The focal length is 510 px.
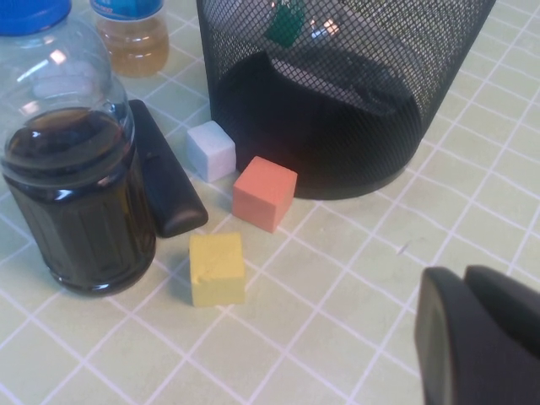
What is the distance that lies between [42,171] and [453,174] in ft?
1.057

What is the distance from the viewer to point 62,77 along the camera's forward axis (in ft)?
0.749

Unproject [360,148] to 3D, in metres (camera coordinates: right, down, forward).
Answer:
(0.067, -0.047, 0.371)

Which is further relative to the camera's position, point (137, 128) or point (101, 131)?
point (137, 128)

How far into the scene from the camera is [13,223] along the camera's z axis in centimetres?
37.2

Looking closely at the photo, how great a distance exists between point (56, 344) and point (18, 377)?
27 mm

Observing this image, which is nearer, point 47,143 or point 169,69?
point 47,143

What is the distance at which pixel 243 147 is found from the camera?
0.390 m

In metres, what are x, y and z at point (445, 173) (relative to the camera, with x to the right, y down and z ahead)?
(0.148, -0.033, 0.431)

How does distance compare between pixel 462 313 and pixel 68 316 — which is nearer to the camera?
pixel 462 313

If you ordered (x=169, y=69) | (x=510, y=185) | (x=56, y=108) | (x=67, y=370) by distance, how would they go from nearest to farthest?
(x=56, y=108)
(x=67, y=370)
(x=510, y=185)
(x=169, y=69)

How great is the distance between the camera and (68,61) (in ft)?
0.750

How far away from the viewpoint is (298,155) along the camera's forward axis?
0.374m

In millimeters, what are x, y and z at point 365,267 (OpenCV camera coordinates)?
(70, 39, 368)

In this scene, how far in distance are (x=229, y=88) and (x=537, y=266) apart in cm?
26.2

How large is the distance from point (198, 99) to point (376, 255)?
21.5cm

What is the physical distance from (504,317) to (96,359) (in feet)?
0.908

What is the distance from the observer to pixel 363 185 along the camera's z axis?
1.315 ft

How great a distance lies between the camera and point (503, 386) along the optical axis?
0.232 ft

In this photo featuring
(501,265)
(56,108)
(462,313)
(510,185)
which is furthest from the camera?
(510,185)

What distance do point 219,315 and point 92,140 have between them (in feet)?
0.485

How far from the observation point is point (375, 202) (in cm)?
40.5

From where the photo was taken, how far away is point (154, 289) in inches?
13.67
